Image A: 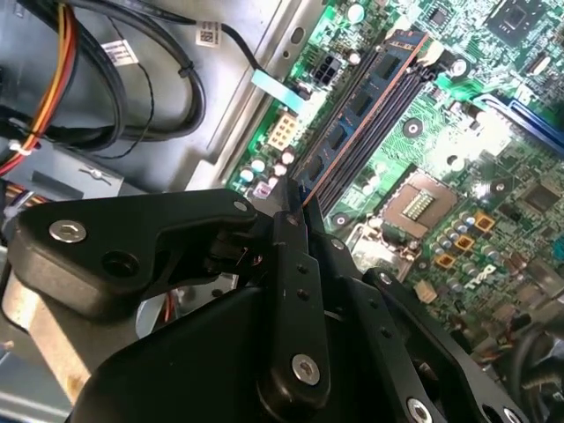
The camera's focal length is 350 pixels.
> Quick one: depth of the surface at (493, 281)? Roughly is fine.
It's about 10 in away.
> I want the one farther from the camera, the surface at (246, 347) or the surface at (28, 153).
The surface at (28, 153) is the more distant one.
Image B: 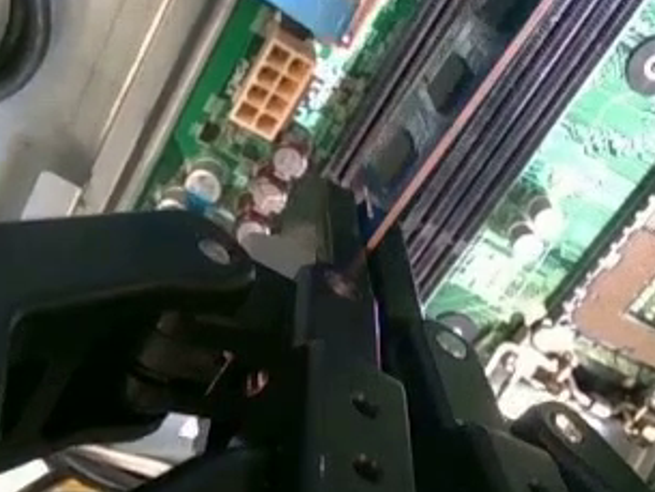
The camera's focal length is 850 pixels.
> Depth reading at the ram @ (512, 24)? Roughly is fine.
It's about 6 in away.
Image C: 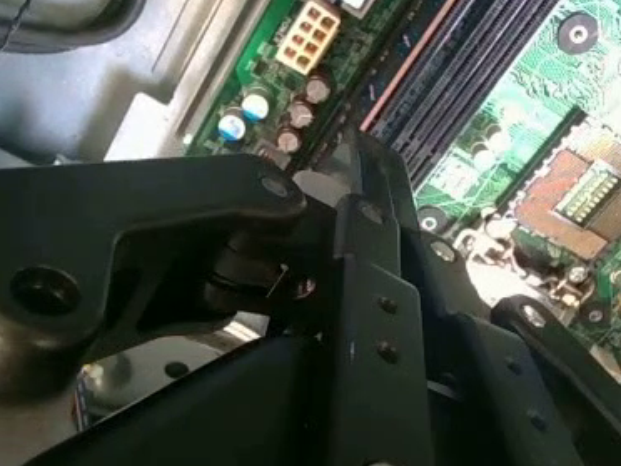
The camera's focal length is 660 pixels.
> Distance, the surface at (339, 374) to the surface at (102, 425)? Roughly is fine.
Best guess: 1 in.
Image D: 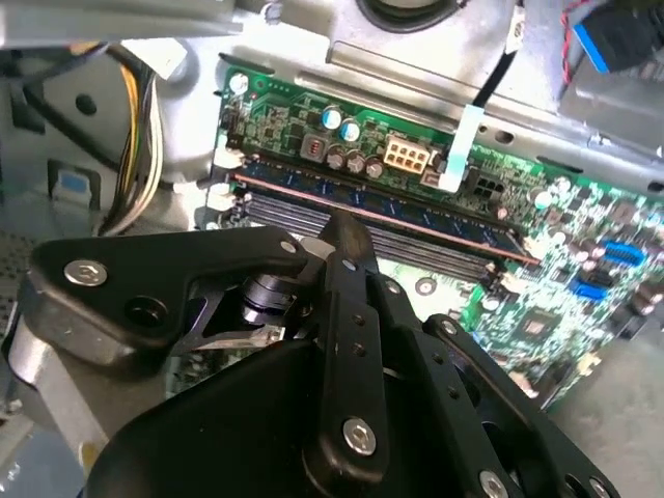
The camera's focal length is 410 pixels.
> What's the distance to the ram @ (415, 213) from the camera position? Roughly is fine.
Around 7 in.
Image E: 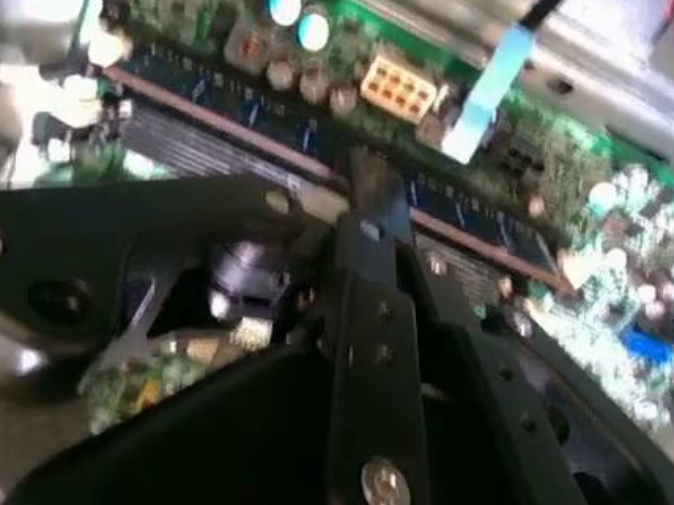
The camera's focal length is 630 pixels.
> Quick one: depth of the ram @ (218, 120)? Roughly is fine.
Looks like 6 in.
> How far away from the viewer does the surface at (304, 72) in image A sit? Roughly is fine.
Its depth is about 8 in.
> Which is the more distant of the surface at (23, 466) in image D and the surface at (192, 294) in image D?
My answer is the surface at (23, 466) in image D.
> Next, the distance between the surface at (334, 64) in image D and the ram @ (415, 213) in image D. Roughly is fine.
roughly 3 in
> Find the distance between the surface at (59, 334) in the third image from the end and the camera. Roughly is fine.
About 3 in from the camera.
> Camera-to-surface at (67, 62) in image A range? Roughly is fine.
I'd say 6 in.
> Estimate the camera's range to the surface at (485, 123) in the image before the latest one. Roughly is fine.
I'd estimate 8 in.
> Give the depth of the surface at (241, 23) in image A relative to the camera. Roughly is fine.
Roughly 8 in from the viewpoint.
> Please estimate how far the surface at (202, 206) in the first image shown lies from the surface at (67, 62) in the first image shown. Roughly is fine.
About 4 in, straight-line.
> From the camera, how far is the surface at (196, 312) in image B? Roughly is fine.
Roughly 4 in from the viewpoint.
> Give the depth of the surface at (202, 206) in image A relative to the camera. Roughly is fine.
It's about 4 in away.
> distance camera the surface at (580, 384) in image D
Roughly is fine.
Around 10 in.
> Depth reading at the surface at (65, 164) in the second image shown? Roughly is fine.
Looks like 8 in.
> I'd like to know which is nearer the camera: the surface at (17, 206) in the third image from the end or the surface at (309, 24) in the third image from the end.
The surface at (17, 206) in the third image from the end, it seems.
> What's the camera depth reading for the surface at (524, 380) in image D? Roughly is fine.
I'd estimate 10 in.
